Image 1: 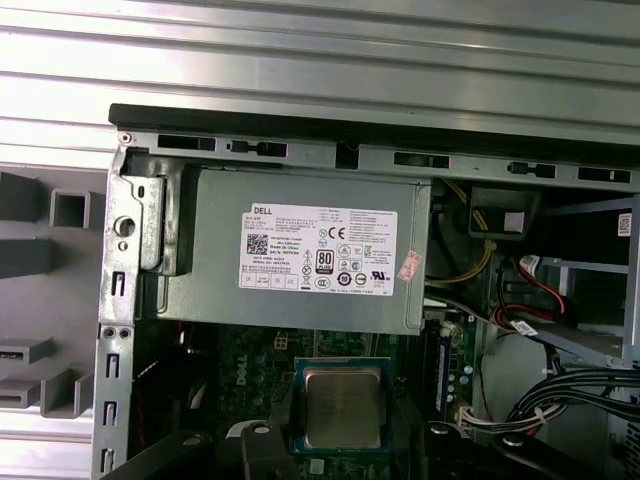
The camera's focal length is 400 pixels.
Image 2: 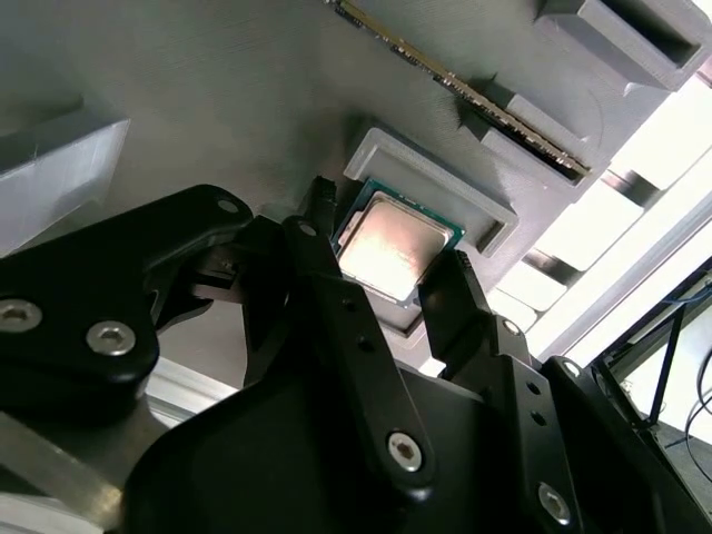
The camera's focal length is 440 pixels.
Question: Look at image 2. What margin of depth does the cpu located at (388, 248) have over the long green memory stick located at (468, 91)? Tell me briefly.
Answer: Depth difference is 3.6 cm.

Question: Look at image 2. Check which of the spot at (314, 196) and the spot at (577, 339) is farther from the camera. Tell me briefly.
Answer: I'd go with the spot at (577, 339).

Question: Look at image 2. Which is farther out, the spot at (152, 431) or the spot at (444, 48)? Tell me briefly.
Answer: My answer is the spot at (444, 48).

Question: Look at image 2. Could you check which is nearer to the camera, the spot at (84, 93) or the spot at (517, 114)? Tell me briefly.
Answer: That's the spot at (517, 114).

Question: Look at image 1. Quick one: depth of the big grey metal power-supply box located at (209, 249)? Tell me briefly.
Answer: 19.6 cm, roughly.

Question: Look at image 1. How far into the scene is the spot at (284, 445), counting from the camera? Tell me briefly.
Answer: Looks like 9.8 cm.

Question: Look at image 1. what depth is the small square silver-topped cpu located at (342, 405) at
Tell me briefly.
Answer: I'd say 15.2 cm.

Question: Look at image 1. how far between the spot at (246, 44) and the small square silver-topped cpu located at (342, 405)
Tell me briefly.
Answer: 32.2 cm

